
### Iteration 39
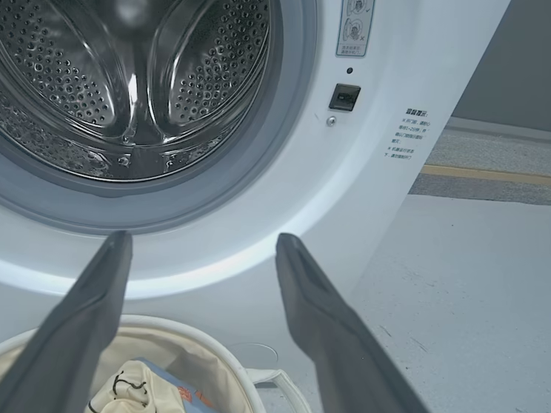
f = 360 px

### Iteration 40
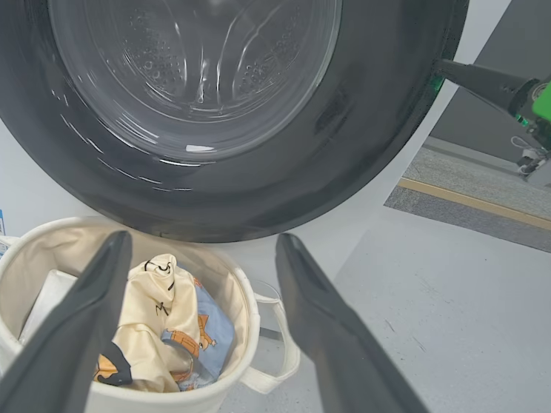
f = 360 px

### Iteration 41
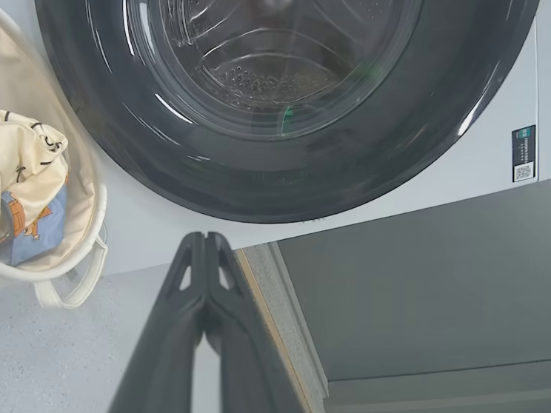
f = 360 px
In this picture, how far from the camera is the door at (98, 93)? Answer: Approximately 396 mm
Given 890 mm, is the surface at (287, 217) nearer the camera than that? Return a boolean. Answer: True
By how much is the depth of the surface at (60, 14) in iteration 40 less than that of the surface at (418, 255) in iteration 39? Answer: 675 mm
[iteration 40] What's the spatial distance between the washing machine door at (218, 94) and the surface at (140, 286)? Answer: Approximately 255 mm
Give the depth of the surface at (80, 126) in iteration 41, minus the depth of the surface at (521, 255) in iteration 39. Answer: -718 mm
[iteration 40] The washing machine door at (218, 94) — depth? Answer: Approximately 452 mm
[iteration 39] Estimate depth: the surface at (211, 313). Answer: Approximately 441 mm
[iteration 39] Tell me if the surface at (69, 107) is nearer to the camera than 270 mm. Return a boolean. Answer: False
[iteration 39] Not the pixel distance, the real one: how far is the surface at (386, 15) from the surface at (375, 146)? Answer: Approximately 109 mm
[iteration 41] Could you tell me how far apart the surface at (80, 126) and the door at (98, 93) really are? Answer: Approximately 81 mm
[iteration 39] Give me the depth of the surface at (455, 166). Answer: Approximately 1332 mm
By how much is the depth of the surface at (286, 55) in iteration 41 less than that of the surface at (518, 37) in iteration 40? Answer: 876 mm
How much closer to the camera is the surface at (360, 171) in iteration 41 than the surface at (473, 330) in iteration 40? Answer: 500 mm
